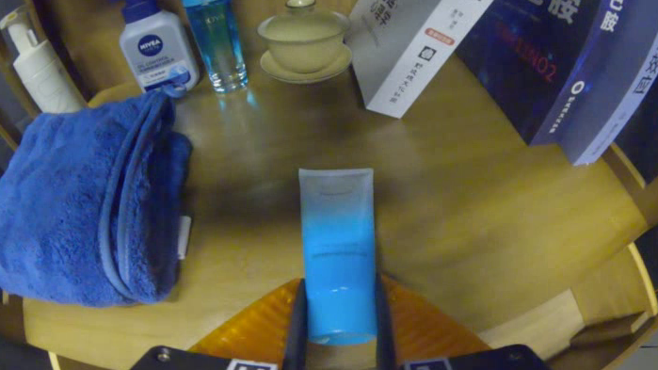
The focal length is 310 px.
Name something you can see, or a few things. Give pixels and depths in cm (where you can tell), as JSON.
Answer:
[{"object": "saucer", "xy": [319, 75], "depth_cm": 25.9}, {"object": "folded blue towel", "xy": [88, 198], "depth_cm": 13.1}, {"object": "white pump bottle", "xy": [40, 66]}, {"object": "wooden countertop", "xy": [469, 192], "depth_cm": 19.6}, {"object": "blue cap", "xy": [139, 5], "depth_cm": 18.0}, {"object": "clear blue bottle", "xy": [213, 28]}]

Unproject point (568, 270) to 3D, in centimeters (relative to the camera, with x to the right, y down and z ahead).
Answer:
(15.7, 6.9, 15.2)

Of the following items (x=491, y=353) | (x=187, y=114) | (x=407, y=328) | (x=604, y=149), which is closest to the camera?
(x=491, y=353)

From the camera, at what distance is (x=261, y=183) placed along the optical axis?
0.21m

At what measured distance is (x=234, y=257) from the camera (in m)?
0.18

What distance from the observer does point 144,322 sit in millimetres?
148

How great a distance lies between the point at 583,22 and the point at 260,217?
0.26 m

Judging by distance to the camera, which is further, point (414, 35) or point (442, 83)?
point (442, 83)

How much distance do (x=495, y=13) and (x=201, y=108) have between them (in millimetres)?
290

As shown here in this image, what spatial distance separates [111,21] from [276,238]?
317 millimetres

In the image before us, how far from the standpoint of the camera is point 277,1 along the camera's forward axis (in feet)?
0.88

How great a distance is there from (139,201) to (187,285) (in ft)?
0.22

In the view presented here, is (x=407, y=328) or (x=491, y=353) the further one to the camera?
(x=407, y=328)

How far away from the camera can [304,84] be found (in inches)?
10.94

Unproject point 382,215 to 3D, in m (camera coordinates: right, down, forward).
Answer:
(0.033, 0.022, 0.190)

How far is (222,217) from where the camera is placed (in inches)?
7.67

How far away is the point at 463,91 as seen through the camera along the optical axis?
26.2 centimetres

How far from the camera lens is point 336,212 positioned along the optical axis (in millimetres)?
158
